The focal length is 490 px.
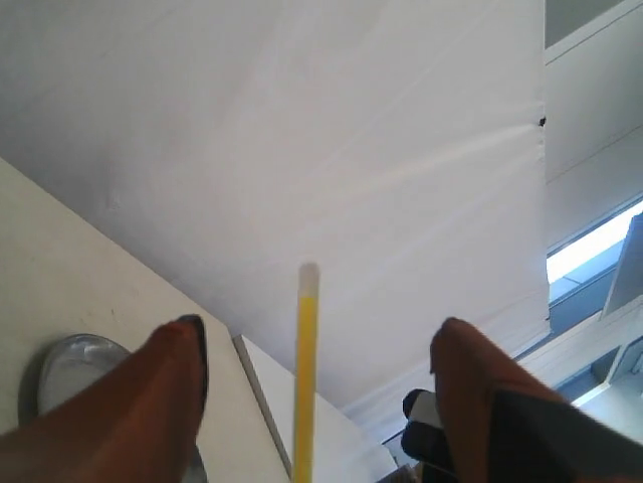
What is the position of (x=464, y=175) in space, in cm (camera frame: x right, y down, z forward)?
(39.8, -12.0, 136.6)

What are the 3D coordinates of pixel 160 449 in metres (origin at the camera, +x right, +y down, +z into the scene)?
(-0.029, 0.041, 0.090)

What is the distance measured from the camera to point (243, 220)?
1118mm

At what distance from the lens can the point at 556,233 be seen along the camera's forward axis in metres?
2.68

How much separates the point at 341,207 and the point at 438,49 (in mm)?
425

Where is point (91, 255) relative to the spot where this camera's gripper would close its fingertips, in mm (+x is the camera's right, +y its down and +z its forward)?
(-342, 21, 624)

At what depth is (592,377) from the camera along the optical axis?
571.9 cm

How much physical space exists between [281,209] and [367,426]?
5.132 ft

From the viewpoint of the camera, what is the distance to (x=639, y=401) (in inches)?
220.02

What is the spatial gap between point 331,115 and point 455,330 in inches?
37.31

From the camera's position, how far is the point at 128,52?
77.5 cm

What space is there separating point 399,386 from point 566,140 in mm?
1272

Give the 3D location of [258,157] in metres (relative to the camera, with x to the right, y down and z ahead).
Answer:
(-0.126, -0.127, 1.018)

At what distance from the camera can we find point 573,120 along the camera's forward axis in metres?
2.02

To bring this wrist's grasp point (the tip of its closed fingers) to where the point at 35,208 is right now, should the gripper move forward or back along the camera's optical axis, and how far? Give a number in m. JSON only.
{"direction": "forward", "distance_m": 0.553}

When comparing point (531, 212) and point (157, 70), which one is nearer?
point (157, 70)

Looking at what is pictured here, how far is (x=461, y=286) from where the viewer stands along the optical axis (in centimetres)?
180.5

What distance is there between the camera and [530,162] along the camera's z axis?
57.79 inches

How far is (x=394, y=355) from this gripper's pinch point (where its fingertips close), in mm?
1929

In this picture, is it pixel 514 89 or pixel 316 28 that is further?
pixel 514 89

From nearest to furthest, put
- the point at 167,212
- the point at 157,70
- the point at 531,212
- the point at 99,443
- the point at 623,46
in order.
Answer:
the point at 99,443 → the point at 157,70 → the point at 167,212 → the point at 531,212 → the point at 623,46

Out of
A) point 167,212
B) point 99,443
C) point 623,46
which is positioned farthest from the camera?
point 623,46

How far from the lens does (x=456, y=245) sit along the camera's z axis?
1597 mm

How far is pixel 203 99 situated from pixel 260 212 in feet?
1.06

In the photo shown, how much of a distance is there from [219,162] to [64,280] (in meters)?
0.42

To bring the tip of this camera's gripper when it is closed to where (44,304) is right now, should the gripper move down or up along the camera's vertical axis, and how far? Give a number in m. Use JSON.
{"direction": "down", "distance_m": 0.063}

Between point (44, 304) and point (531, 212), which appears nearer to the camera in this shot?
point (44, 304)
